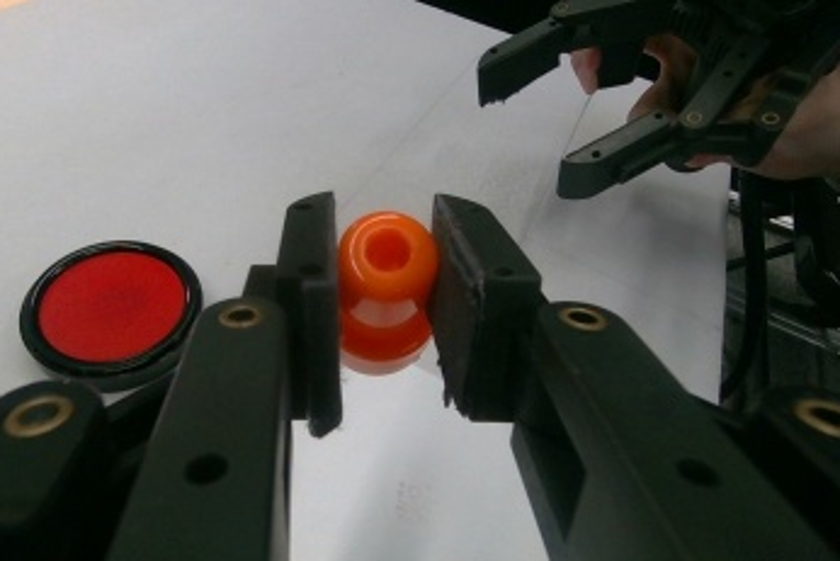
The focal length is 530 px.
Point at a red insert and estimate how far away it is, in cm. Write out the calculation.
Location: (112, 307)
Edge pixels: (40, 307), (185, 307)
Size in pixels = 185 - 40 = 145 px
True size ≈ 5.5 cm
Distance from the camera = focal length * true size / size in pixels = 530 * 5.5 / 145 = 20.1 cm
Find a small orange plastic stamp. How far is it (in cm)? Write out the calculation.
Location: (387, 258)
Edge pixels: (388, 212), (388, 372)
Size in pixels = 372 - 212 = 160 px
True size ≈ 3.4 cm
Distance from the camera = focal length * true size / size in pixels = 530 * 3.4 / 160 = 11.3 cm
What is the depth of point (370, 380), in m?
0.218
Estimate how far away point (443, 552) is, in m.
0.179
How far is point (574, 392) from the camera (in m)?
0.064
